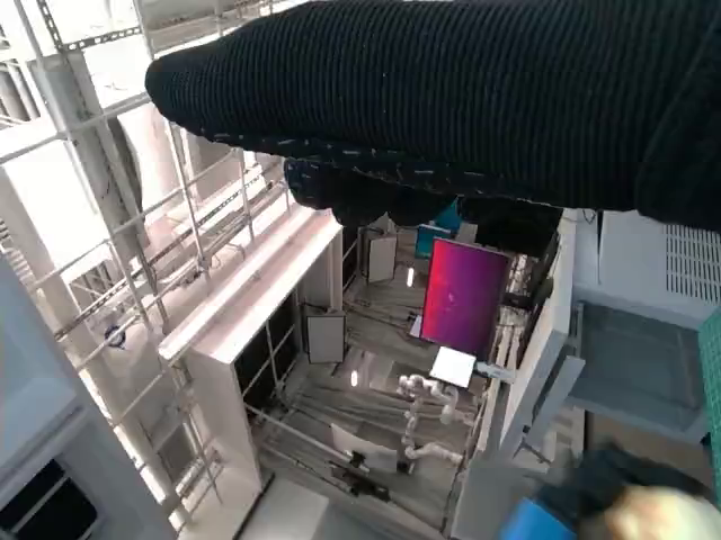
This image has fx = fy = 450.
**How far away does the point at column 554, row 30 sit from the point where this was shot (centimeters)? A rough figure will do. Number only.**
6

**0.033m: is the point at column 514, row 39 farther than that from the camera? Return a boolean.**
True

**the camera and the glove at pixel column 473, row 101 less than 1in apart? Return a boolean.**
False

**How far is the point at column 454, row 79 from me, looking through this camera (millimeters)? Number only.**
61

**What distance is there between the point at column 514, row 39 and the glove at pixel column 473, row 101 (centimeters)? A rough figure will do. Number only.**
1

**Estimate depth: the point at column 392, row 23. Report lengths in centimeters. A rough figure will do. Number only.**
6

